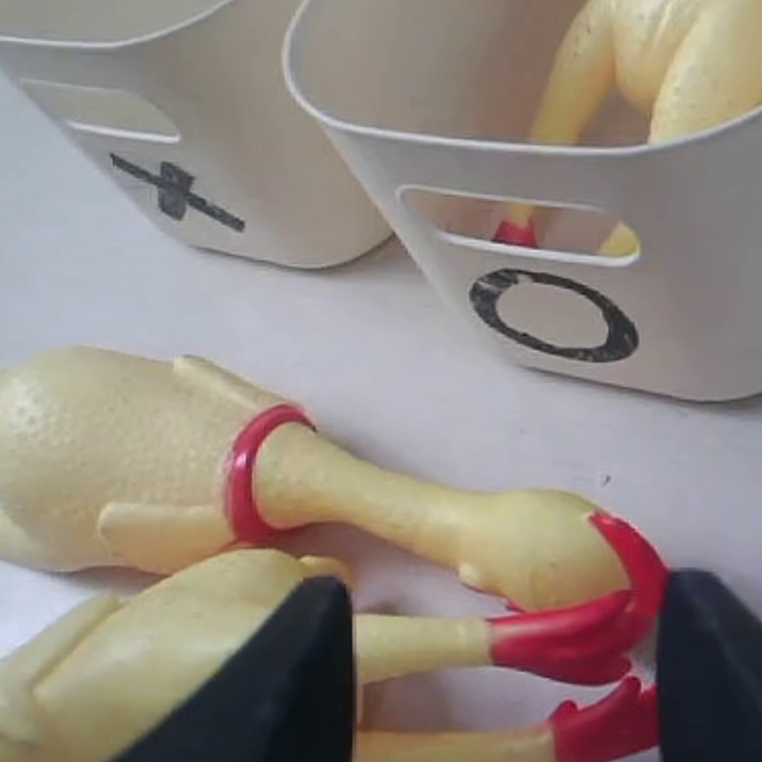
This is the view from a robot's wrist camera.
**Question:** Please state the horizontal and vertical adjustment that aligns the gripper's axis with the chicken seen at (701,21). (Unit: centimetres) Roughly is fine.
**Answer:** It's 7 cm right and 6 cm up.

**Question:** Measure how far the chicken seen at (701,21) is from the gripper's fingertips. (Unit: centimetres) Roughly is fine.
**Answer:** The gap is 29 cm.

